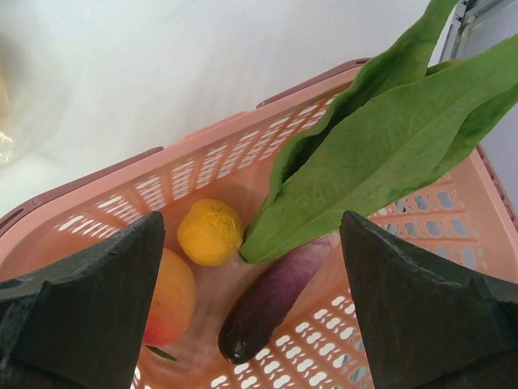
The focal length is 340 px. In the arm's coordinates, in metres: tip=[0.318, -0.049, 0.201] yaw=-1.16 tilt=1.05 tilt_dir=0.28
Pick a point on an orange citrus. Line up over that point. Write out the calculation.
Orange citrus: pixel (210, 230)
Going straight down, the gripper lands at: (215, 222)
Error right in the image ≈ -0.004 m
Error up in the image ≈ -0.007 m
Image right, in the arm's axes = (cos(yaw), sin(yaw)) = (cos(-1.16), sin(-1.16)) = (0.399, -0.917)
Image up, in the arm's axes = (-sin(yaw), cos(yaw)) = (0.917, 0.399)
Move = error right × image right + error up × image up = -0.004 × (0.399, -0.917) + (-0.007) × (0.917, 0.399) = (-0.008, 0.001) m
New position = tip + move = (0.318, -0.049) + (-0.008, 0.001) = (0.310, -0.048) m
Distance to move = √((-0.008)² + 0.001²) = 0.008 m
Lined up before the move (within 0.02 m)? 0.008 < 0.02, so yes
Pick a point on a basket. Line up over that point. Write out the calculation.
Basket: pixel (106, 175)
Going straight down, the gripper lands at: (215, 222)
Error right in the image ≈ -0.065 m
Error up in the image ≈ 0.021 m
Image right, in the arm's axes = (cos(yaw), sin(yaw)) = (cos(-1.16), sin(-1.16)) = (0.399, -0.917)
Image up, in the arm's axes = (-sin(yaw), cos(yaw)) = (0.917, 0.399)
Move = error right × image right + error up × image up = -0.065 × (0.399, -0.917) + 0.021 × (0.917, 0.399) = (-0.007, 0.068) m
New position = tip + move = (0.318, -0.049) + (-0.007, 0.068) = (0.311, 0.019) m
Distance to move = √((-0.007)² + 0.068²) = 0.068 m
Lined up before the move (within 0.02 m)? 0.068 ≥ 0.02, so no
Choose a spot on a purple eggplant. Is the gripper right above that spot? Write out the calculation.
Purple eggplant: pixel (271, 302)
Going straight down, the gripper lands at: (215, 222)
Error right in the image ≈ 0.052 m
Error up in the image ≈ -0.069 m
Image right, in the arm's axes = (cos(yaw), sin(yaw)) = (cos(-1.16), sin(-1.16)) = (0.399, -0.917)
Image up, in the arm's axes = (-sin(yaw), cos(yaw)) = (0.917, 0.399)
Move = error right × image right + error up × image up = 0.052 × (0.399, -0.917) + (-0.069) × (0.917, 0.399) = (-0.043, -0.075) m
New position = tip + move = (0.318, -0.049) + (-0.043, -0.075) = (0.275, -0.124) m
Distance to move = √((-0.043)² + (-0.075)²) = 0.086 m
Lined up (within 0.02 m)? 0.086 ≥ 0.02, so no
